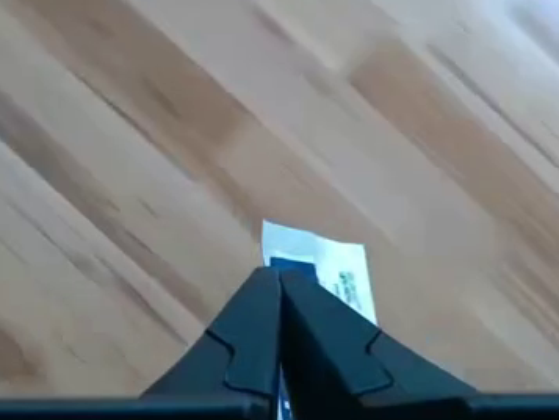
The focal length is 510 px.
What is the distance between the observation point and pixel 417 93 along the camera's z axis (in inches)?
10.34

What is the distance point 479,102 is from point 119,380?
0.222 metres

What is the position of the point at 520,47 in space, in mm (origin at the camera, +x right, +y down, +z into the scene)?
(128, -87, 279)

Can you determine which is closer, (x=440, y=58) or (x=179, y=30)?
(x=179, y=30)

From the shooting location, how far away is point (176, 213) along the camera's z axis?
0.228 m

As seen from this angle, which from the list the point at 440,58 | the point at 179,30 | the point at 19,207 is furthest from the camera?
the point at 440,58

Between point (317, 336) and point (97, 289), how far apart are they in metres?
0.167

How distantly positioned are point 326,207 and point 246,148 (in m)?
0.047

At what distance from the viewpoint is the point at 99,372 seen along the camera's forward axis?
0.214 m

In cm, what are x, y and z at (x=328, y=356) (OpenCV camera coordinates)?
(0.6, 1.9, 6.8)

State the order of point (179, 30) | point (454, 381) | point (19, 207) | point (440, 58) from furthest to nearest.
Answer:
point (440, 58), point (179, 30), point (19, 207), point (454, 381)

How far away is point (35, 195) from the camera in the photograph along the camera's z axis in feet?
0.707

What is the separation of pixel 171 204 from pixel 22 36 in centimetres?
10.4

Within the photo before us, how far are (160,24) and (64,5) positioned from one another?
0.045 m

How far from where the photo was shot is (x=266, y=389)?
0.060 m

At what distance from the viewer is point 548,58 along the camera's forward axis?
282mm

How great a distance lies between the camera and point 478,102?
0.270 m

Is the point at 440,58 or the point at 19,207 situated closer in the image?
the point at 19,207

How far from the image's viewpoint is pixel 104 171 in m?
0.223

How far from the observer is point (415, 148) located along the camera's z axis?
0.259 metres

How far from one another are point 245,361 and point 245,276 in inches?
6.58

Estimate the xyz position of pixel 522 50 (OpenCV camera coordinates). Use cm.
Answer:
(12.9, -8.5, 27.9)

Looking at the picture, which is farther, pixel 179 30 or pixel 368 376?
pixel 179 30
